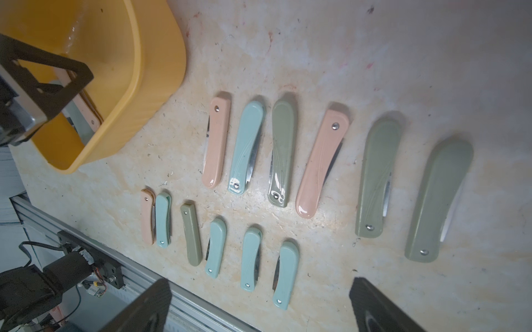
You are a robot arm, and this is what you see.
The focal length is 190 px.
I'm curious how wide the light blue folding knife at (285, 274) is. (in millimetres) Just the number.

26

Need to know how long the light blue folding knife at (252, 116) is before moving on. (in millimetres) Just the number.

98

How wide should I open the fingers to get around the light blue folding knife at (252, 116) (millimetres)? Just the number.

24

